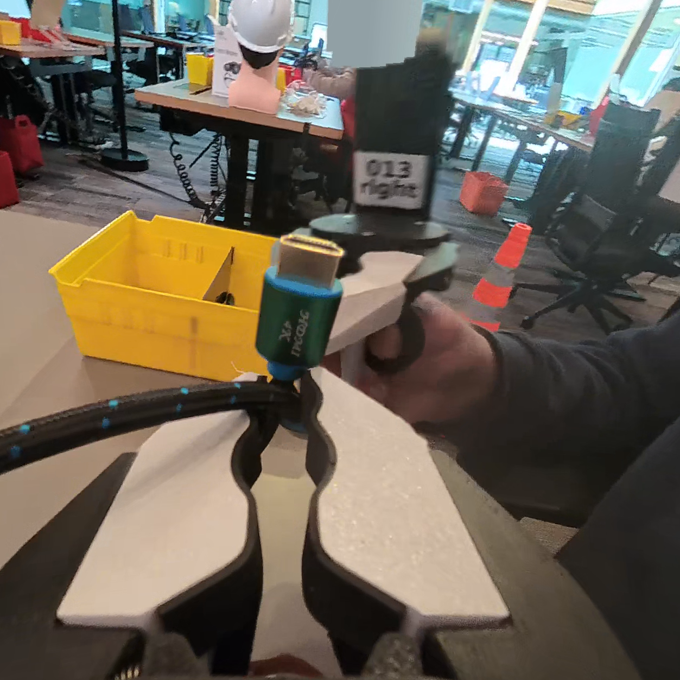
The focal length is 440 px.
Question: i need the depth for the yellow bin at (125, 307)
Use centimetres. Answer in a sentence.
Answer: From the viewpoint of this photo, the yellow bin at (125, 307) is 42.6 centimetres away.

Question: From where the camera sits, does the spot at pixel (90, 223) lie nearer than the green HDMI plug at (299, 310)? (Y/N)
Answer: N

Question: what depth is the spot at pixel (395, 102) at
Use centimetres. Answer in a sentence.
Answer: The range from the camera to the spot at pixel (395, 102) is 23.8 centimetres.

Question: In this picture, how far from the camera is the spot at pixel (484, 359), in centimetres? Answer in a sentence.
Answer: The spot at pixel (484, 359) appears at a camera distance of 31.1 centimetres.

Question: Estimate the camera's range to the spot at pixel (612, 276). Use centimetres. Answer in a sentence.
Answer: The depth of the spot at pixel (612, 276) is 264.1 centimetres.

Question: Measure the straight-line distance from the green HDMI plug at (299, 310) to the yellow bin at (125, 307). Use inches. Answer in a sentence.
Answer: The real-world distance between the green HDMI plug at (299, 310) and the yellow bin at (125, 307) is approximately 15.1 inches.

